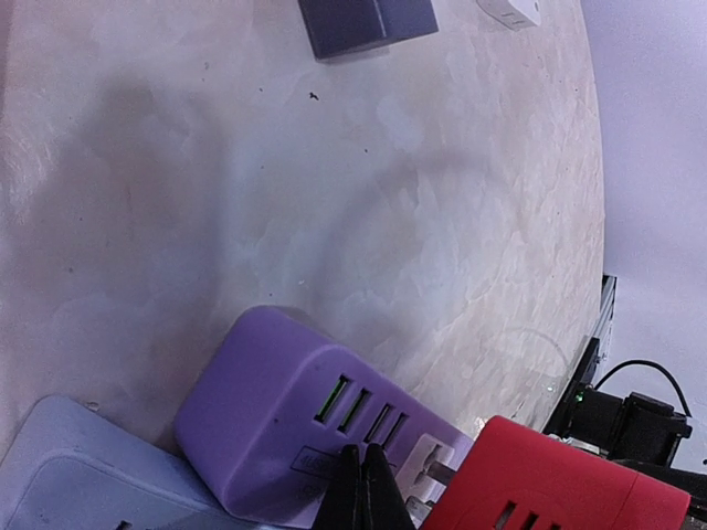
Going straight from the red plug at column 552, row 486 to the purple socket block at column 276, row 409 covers 6.7 cm.
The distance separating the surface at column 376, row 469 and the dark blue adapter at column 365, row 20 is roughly 10.6 cm.
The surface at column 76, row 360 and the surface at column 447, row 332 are 14.9 cm apart.
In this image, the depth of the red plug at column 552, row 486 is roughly 7.4 cm.
